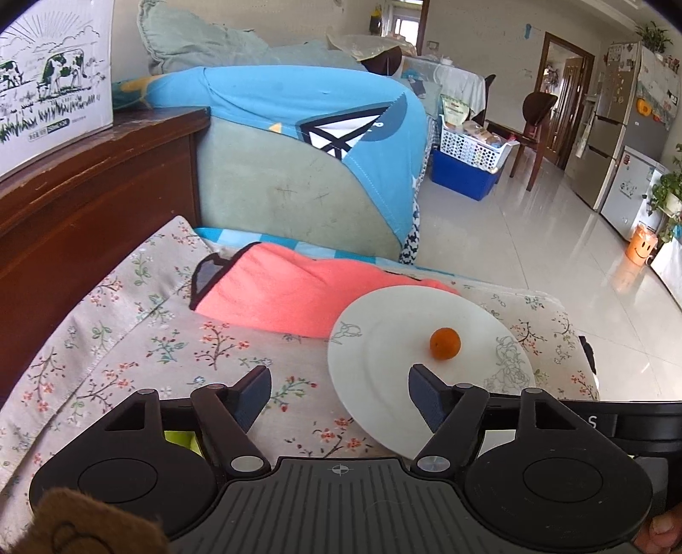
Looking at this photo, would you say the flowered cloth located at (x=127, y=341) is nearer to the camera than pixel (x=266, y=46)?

yep

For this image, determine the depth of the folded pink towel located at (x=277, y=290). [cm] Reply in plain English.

The folded pink towel located at (x=277, y=290) sits 31.4 centimetres from the camera.

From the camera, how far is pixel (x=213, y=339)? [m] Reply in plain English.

Measured from the camera, pixel (x=213, y=339) is 0.285 metres away.

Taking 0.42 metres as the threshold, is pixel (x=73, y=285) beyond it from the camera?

nope

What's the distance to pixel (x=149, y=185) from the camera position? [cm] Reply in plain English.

The z-distance from the camera to pixel (x=149, y=185) is 32.3 centimetres.

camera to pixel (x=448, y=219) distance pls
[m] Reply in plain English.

Pixel (x=448, y=219) has a depth from the camera of 1.388 metres.

